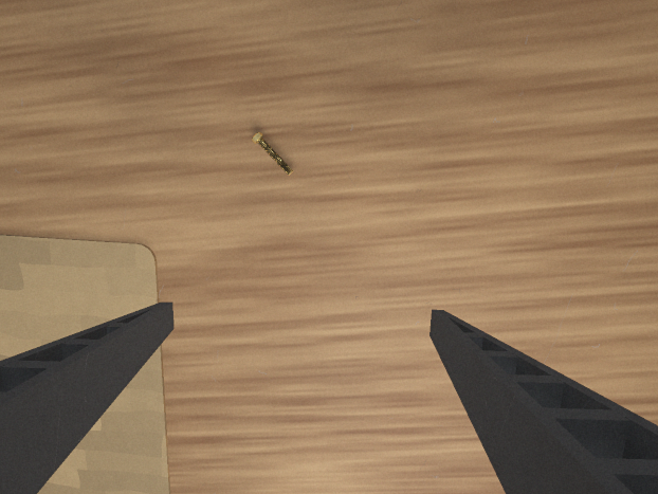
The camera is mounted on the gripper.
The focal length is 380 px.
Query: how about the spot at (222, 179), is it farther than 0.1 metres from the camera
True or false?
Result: True
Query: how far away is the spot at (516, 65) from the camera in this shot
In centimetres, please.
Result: 18.8 centimetres
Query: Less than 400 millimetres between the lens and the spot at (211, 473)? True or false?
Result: True
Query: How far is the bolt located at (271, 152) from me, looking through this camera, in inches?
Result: 7.9 inches
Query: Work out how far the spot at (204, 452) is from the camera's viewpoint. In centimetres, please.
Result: 25.3 centimetres
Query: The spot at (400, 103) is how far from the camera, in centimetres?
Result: 19.6 centimetres
